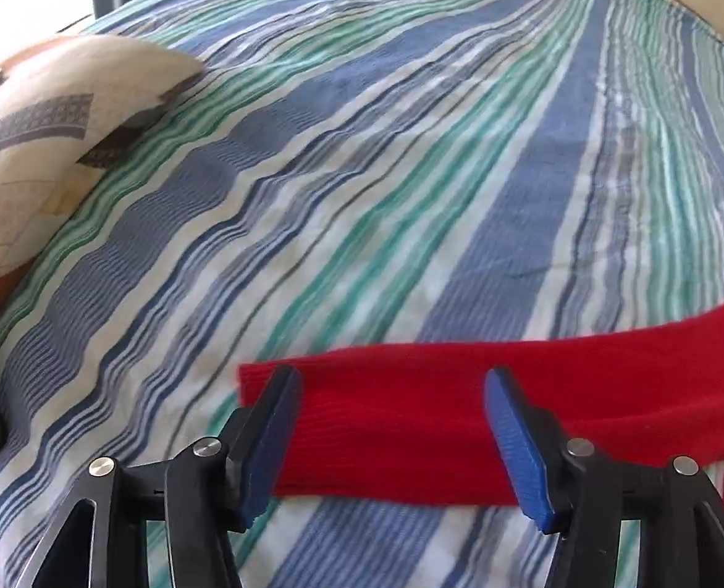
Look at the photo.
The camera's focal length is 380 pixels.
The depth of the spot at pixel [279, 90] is 0.291 meters.
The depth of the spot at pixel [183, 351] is 0.176 meters.
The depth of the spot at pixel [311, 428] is 0.161 meters.
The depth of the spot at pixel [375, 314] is 0.197 meters.
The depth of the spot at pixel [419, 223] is 0.229 meters.
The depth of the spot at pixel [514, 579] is 0.135 meters.
